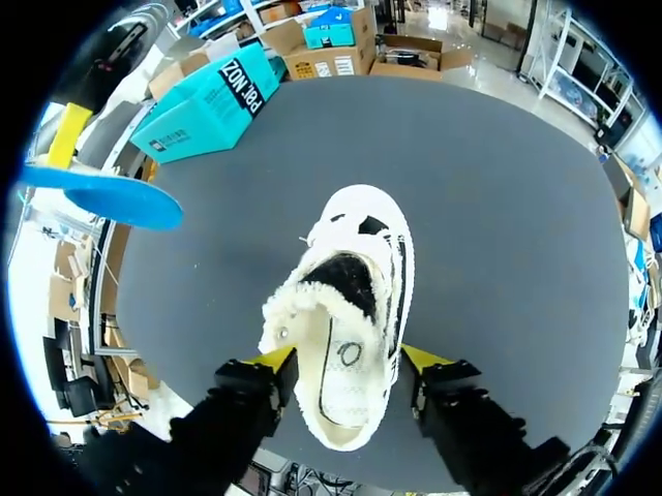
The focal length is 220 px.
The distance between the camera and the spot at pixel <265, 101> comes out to 0.35m.
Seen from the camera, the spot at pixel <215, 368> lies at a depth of 0.24m.
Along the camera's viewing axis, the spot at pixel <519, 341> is 0.18m out.
